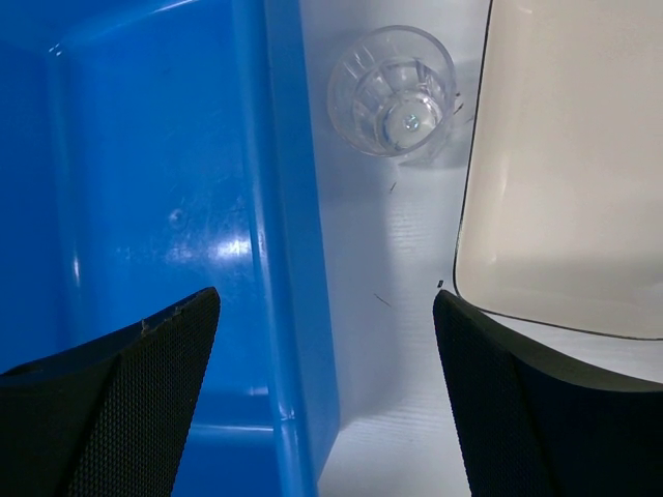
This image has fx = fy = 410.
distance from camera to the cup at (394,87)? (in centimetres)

33.8 centimetres

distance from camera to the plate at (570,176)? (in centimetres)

29.8 centimetres

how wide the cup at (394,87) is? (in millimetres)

89 millimetres

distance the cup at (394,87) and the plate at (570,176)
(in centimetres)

15.4 centimetres

